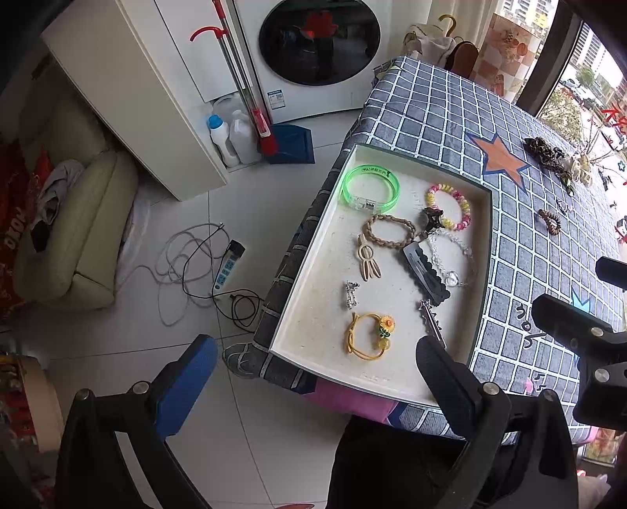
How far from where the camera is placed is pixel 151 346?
0.837m

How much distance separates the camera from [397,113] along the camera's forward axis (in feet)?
1.165

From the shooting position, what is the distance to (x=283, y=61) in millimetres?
721

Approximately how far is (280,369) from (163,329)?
862 millimetres

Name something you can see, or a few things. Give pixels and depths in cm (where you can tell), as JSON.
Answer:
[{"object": "power strip", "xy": [229, 264], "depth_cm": 89.2}, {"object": "cream cushioned seat", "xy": [75, 231]}, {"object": "tall white cabinet", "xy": [130, 97]}, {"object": "tiled floor", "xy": [177, 333], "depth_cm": 84.8}, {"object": "red-handled mop", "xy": [239, 78], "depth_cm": 63.9}, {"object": "white front-loading washing machine", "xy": [318, 59], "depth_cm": 73.7}]

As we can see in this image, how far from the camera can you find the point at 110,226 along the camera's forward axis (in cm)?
75.6

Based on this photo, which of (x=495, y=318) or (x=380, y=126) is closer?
(x=495, y=318)

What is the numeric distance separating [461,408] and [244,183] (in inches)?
44.20

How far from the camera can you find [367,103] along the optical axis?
37.0cm

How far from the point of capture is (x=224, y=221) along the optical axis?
0.973 meters

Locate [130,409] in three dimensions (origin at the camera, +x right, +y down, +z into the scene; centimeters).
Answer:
(-5.9, 4.5, 5.0)

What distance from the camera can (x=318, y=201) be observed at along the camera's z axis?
31.8 centimetres

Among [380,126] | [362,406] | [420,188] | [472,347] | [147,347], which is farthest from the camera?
[147,347]

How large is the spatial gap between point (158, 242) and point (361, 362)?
3.616ft

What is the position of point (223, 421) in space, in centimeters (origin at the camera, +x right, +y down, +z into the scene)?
(-34.8, 57.6, 72.5)

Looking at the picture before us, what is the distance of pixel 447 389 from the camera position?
0.073 m

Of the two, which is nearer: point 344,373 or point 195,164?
point 344,373

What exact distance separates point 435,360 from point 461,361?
7.44 inches
